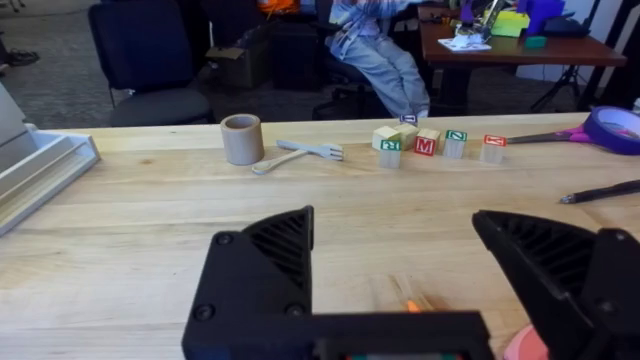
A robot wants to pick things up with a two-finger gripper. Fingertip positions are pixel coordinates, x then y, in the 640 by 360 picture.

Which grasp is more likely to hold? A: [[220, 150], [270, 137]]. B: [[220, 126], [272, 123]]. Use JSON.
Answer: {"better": "A", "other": "misses"}

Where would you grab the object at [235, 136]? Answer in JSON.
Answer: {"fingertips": [[216, 143], [268, 136]]}

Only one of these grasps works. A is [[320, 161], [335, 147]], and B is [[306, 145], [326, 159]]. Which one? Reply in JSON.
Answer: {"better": "A", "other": "slips"}

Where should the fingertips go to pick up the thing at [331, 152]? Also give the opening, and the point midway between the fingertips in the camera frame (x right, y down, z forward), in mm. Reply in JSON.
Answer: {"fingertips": [[313, 162], [320, 143]], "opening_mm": 59, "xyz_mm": [0, -49, 568]}

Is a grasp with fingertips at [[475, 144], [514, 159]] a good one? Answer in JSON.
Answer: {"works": true}

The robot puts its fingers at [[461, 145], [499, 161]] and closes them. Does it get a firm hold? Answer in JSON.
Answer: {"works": false, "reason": "blocked"}

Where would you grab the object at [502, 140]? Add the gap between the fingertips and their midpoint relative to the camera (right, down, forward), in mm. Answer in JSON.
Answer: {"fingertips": [[472, 150], [509, 157]], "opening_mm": 51, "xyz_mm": [261, -45, 547]}

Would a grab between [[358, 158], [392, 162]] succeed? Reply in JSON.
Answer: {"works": false, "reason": "finger_hits_object"}

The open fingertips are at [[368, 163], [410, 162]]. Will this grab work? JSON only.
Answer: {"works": true}

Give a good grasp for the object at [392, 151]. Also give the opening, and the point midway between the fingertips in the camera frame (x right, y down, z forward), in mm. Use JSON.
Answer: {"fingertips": [[372, 157], [406, 160]], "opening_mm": 49, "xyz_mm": [107, -37, 541]}

